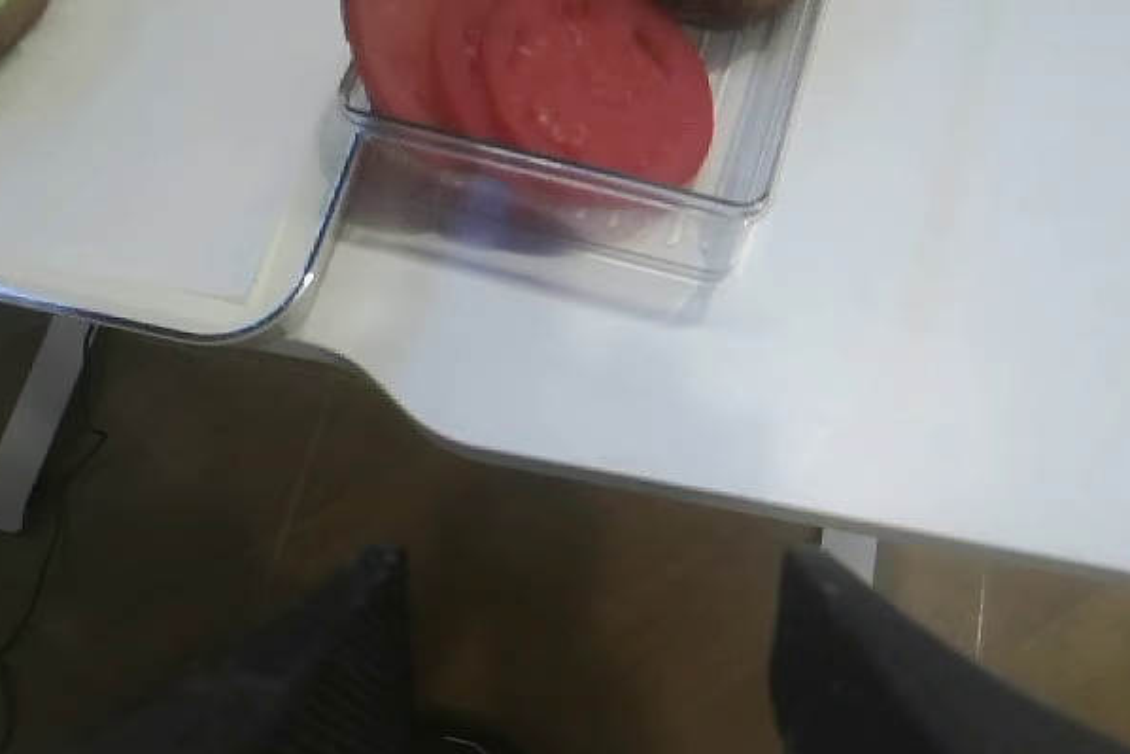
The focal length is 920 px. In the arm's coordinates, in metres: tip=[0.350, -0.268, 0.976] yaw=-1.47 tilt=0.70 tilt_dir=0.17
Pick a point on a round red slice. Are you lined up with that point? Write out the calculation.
Round red slice: at (598, 80)
Spot straight below the gripper: (633, 713)
Gap right in the picture ≈ -0.006 m
Gap up in the picture ≈ 0.180 m
Picture right, in the arm's axes = (cos(yaw), sin(yaw)) = (cos(-1.47), sin(-1.47)) = (0.101, -0.995)
Picture up, in the arm's axes = (-sin(yaw), cos(yaw)) = (0.995, 0.101)
Move = gap right × picture right + gap up × picture up = -0.006 × (0.101, -0.995) + 0.180 × (0.995, 0.101) = (0.178, 0.024) m
Target = tip + move = (0.350, -0.268) + (0.178, 0.024) = (0.528, -0.244) m
Distance to move = √(0.178² + 0.024²) = 0.180 m
Lined up (within 0.02 m)? 0.180 ≥ 0.02, so no
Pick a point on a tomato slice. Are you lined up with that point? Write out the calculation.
Tomato slice: at (388, 29)
Spot straight below the gripper: (633, 713)
Gap right in the picture ≈ -0.065 m
Gap up in the picture ≈ 0.178 m
Picture right, in the arm's axes = (cos(yaw), sin(yaw)) = (cos(-1.47), sin(-1.47)) = (0.101, -0.995)
Picture up, in the arm's axes = (-sin(yaw), cos(yaw)) = (0.995, 0.101)
Move = gap right × picture right + gap up × picture up = -0.065 × (0.101, -0.995) + 0.178 × (0.995, 0.101) = (0.171, 0.083) m
Target = tip + move = (0.350, -0.268) + (0.171, 0.083) = (0.521, -0.185) m
Distance to move = √(0.171² + 0.083²) = 0.190 m
Lined up (within 0.02 m)? 0.190 ≥ 0.02, so no
